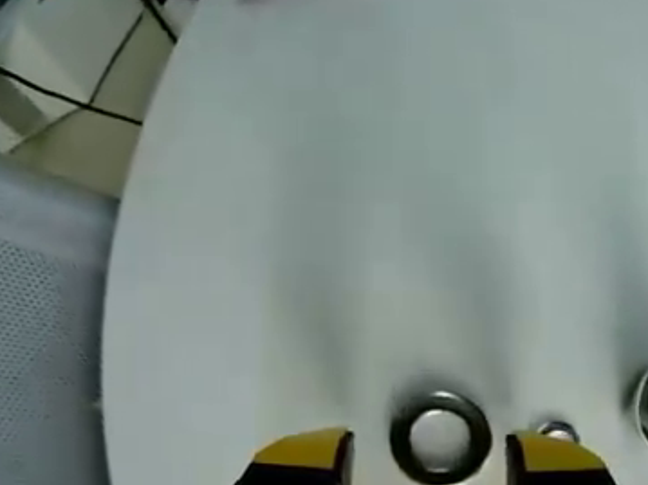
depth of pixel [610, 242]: 12.2 cm
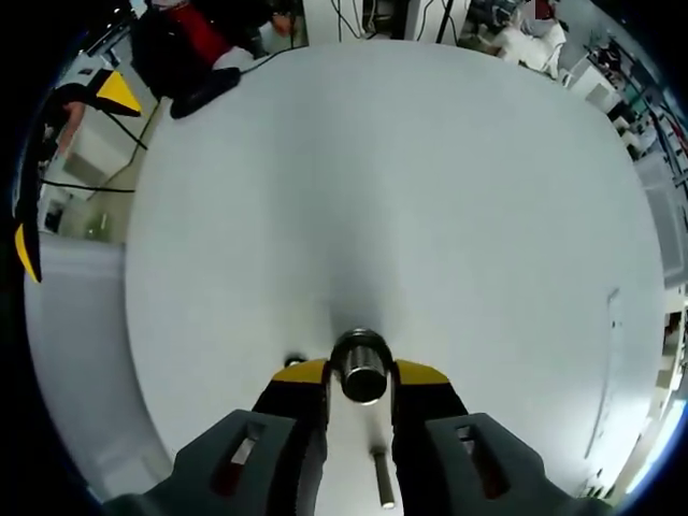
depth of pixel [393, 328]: 14.4 cm
